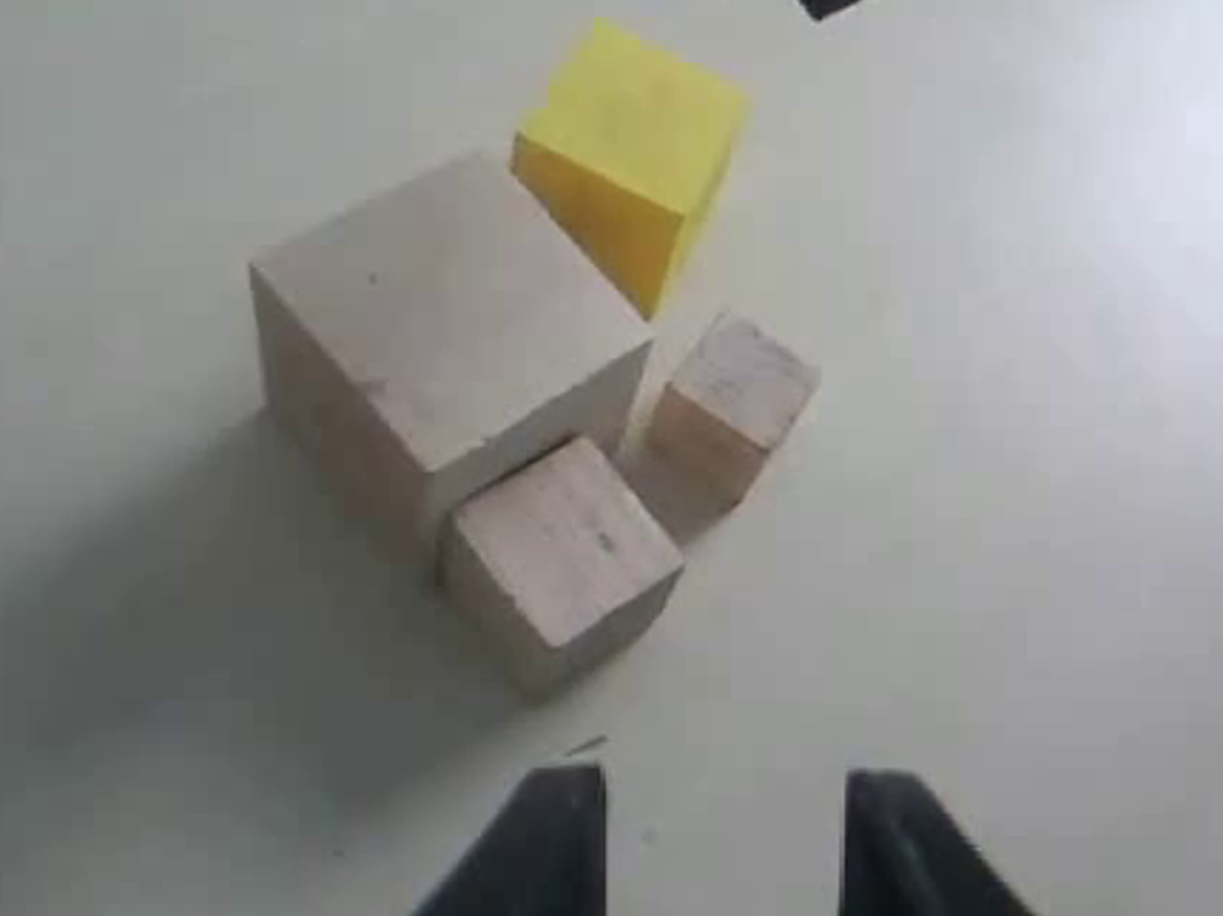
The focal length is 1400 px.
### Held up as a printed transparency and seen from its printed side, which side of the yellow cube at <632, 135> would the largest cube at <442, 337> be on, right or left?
left

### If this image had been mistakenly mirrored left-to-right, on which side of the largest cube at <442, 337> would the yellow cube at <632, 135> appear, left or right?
left

